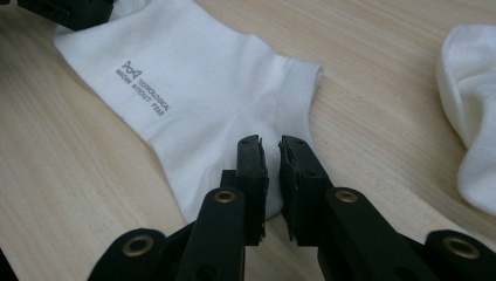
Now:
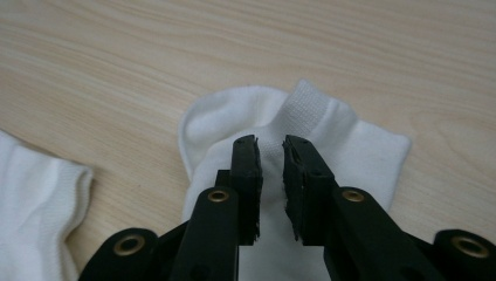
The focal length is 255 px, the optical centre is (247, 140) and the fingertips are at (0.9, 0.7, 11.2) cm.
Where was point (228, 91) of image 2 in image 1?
[480, 26]
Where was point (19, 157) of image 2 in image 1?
[251, 45]
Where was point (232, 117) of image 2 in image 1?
[488, 52]
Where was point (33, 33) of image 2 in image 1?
out of view
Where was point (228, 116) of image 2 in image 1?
[485, 50]
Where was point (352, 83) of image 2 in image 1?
out of view
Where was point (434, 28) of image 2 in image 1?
out of view
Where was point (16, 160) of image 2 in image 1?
[250, 47]
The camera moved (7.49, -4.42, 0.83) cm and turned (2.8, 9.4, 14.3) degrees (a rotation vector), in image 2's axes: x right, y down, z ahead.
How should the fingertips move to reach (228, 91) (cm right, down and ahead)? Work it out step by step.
Same point in image 1: (480, 26)
Lens distortion: small
With the camera's turn undone = (480, 26) rotated by (-2.8, -9.4, -14.3) degrees = (381, 10)
Disparity in x = 381 − 228 = 153 px
Pixels from centre = 381 − 247 = 134 px
Depth = (focal length × move right − pixels from centre × move ahead) / disparity = (255 × 7.49 − 134 × 0.83) / 153 = (1909.95 − 111.22) / 153 = 1798.73 / 153 = 11.8 cm
Right of the camera = (x − centre x) × depth / focal length = (228 − 247) × 11.8 / 255 = -0.9 cm
Down from the camera = (y − centre y) × depth / focal length = (91 − 140) × 11.8 / 255 = -2.3 cm
Offset = (right, down, depth) − fingertips = (-0.9, -2.3, 11.8) − (0.9, 0.7, 11.2) = (-1.8, -3.0, 0.6) cm
Between the fingers? no
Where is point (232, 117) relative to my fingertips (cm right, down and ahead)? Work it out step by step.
Same point in image 1: (488, 52)
Lens distortion: small
With the camera's turn undone = (488, 52) rotated by (-2.8, -9.4, -14.3) degrees = (393, 31)
Disparity in x = 393 − 232 = 161 px
Pixels from centre = 393 − 247 = 146 px
Depth = (focal length × move right − pixels from centre × move ahead) / disparity = (255 × 7.49 − 146 × 0.83) / 161 = (1909.95 − 121.18) / 161 = 1788.77 / 161 = 11.1 cm
Right of the camera = (x − centre x) × depth / focal length = (232 − 247) × 11.1 / 255 = -0.7 cm
Down from the camera = (y − centre y) × depth / focal length = (117 − 140) × 11.1 / 255 = -1.0 cm
Offset = (right, down, depth) − fingertips = (-0.7, -1.0, 11.1) − (0.9, 0.7, 11.2) = (-1.6, -1.7, -0.1) cm
Between the fingers? maybe
